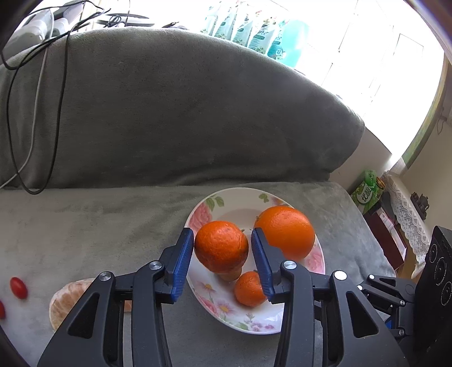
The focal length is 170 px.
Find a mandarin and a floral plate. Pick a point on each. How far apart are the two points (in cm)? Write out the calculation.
Mandarin: pixel (222, 247), depth ≈ 10.4 cm
Floral plate: pixel (226, 310), depth ≈ 12.5 cm
Gap in the image plane ≈ 7.1 cm
Depth gap = 12.5 - 10.4 = 2.1 cm
Total distance = √(gap in the image plane² + depth gap²) = √(7.1² + 2.1²) = 7.4 cm
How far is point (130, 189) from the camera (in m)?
0.206
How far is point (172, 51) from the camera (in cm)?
12.6
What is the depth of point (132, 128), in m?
0.173
